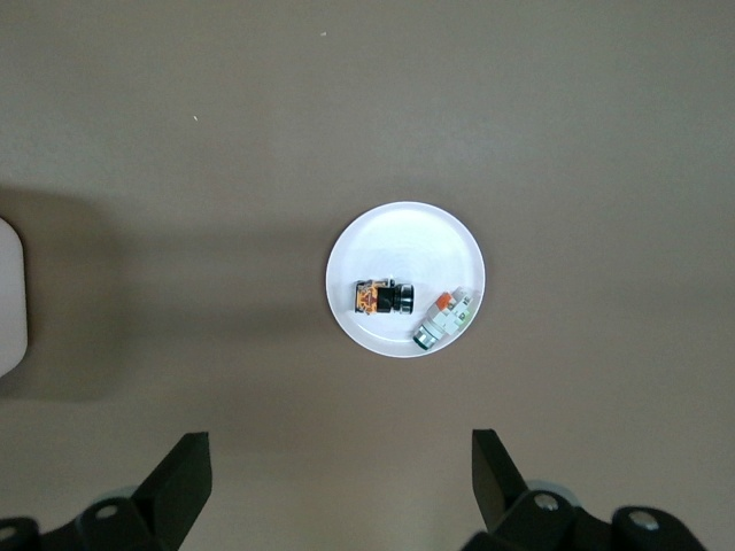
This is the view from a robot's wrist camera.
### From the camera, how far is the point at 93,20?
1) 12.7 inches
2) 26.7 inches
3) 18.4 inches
3

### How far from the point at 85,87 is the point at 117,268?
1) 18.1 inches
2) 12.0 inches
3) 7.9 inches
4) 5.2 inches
3

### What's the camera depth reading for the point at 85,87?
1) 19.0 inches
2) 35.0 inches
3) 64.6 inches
1

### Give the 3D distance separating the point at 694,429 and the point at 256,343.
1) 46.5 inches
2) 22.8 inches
2

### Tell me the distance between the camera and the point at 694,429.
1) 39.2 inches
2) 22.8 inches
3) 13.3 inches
2

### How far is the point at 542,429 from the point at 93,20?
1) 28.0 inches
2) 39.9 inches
1

